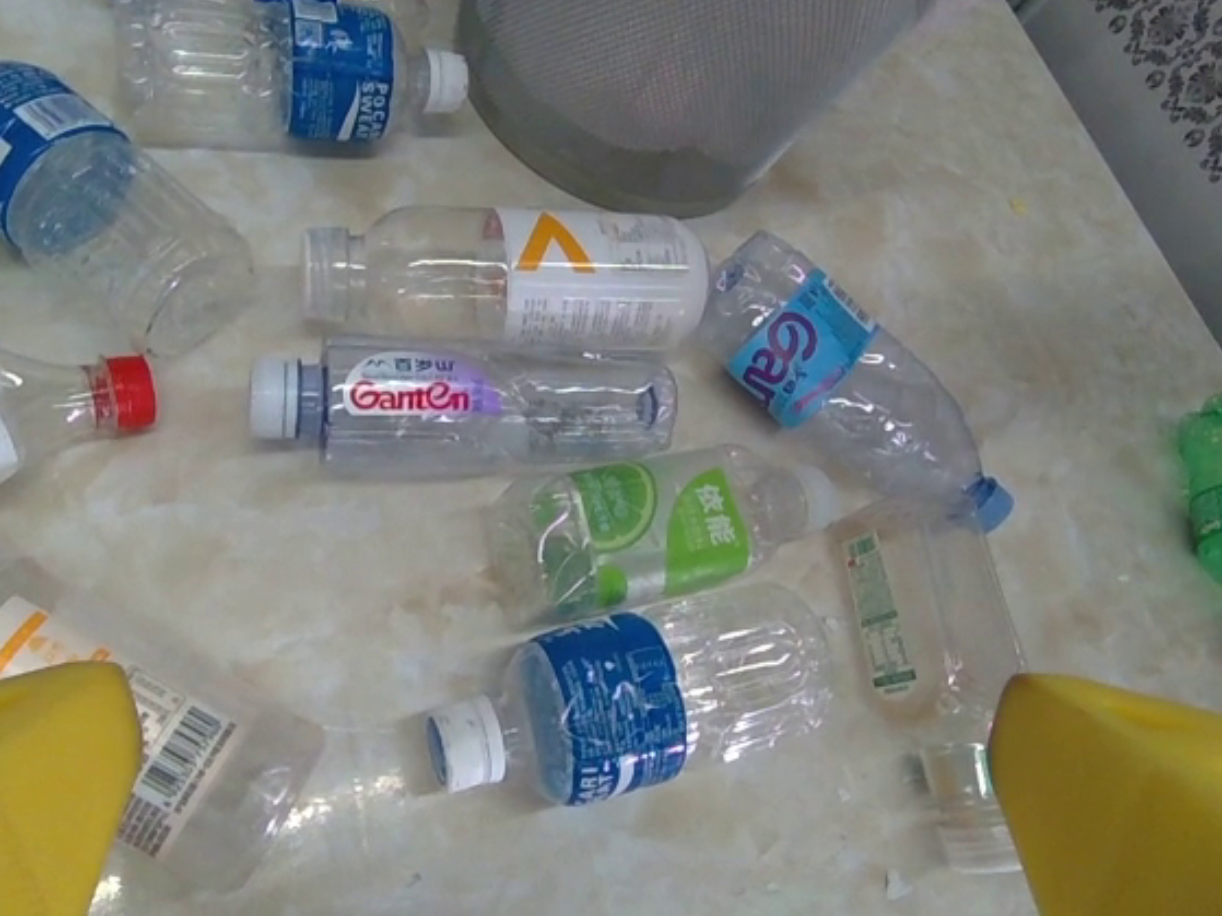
need width of the blue-labelled bottle @ (619, 702)
A) 5.4 inches
B) 2.5 inches
Answer: B
What distance is the blue-labelled bottle @ (619, 702) from the camera at?
A) 12.2 inches
B) 5.7 inches
Answer: A
Longest visible extent of the blue-labelled bottle @ (619, 702)?
A) 3.9 inches
B) 6.3 inches
C) 2.4 inches
Answer: B
